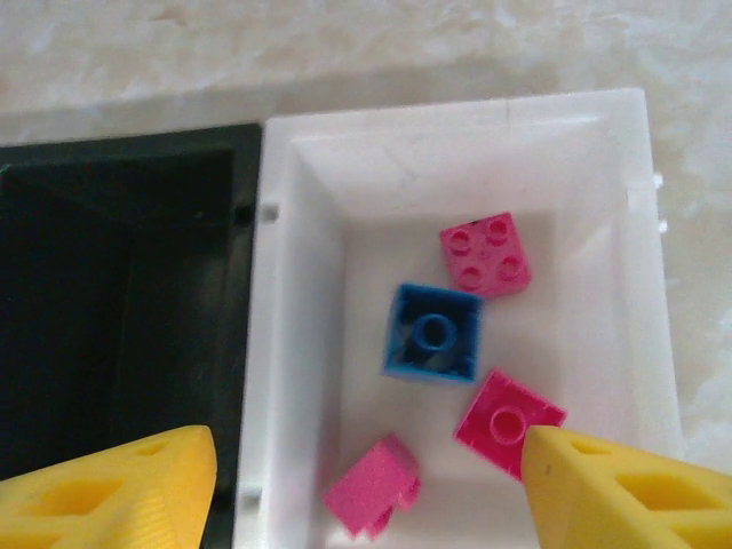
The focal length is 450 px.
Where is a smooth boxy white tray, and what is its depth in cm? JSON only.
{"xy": [361, 188], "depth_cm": 18.9}
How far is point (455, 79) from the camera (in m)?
0.23
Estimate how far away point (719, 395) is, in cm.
18.0
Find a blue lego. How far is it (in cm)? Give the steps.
Pixel: (432, 332)
Edges: (428, 380), (438, 288)
Apparent span = √((438 - 428)² + (380 - 288)²) = 93 px
Physical span ≈ 3.6 cm
Depth = focal length × physical span / apparent span = 450 × 3.6 / 93 = 17.4 cm
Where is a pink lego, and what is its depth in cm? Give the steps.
Pixel: (496, 422)
Edges: (487, 457), (530, 392)
Apparent span = √((530 - 487)² + (457 - 392)²) = 78 px
Physical span ≈ 3.0 cm
Depth = focal length × physical span / apparent span = 450 × 3.0 / 78 = 17.3 cm
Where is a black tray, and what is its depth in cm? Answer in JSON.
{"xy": [126, 233], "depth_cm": 23.8}
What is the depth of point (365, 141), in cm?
15.2
